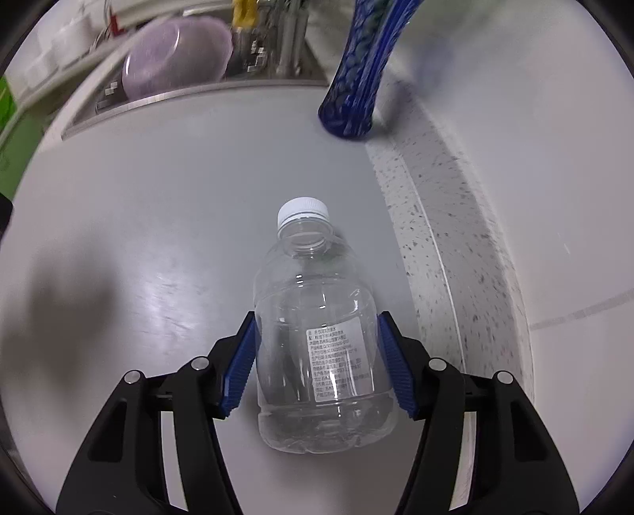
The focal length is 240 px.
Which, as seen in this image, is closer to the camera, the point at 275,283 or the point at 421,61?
the point at 275,283

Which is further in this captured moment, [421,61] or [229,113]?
[229,113]

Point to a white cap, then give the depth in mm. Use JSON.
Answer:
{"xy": [303, 210], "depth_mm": 136}

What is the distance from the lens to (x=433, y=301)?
0.167 metres

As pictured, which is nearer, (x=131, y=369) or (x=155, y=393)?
(x=155, y=393)

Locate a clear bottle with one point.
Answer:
[317, 337]

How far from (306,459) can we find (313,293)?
0.114 metres

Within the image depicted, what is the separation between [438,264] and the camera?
0.564 ft

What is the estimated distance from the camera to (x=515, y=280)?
10.9 centimetres

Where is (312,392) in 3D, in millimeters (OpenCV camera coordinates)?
(-2, 54, 88)

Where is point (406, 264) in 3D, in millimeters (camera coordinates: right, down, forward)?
(67, 6, 176)

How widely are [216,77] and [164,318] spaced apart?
1.051 ft

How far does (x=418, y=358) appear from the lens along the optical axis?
0.081m

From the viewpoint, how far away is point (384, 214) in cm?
18.9

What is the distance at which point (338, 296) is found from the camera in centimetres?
10.9

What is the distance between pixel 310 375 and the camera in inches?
3.60

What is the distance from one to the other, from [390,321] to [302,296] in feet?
0.139

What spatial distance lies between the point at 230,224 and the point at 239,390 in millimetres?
119

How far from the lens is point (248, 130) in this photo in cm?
20.0
